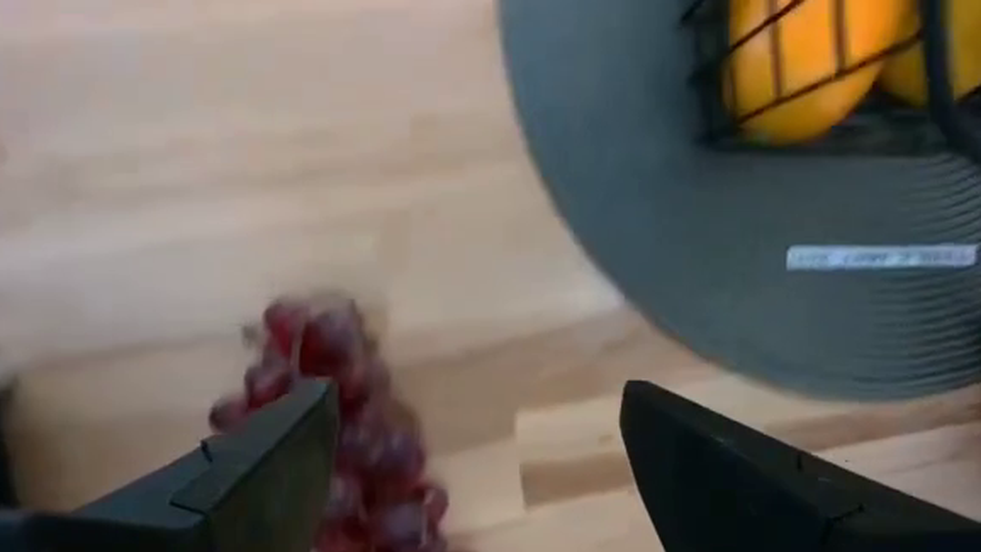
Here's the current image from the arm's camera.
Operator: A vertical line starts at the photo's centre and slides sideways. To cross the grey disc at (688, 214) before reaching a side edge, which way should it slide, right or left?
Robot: right
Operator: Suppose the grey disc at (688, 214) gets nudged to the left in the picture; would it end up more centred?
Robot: yes
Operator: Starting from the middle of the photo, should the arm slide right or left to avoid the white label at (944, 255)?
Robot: left
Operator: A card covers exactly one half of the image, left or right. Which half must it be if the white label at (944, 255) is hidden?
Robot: right
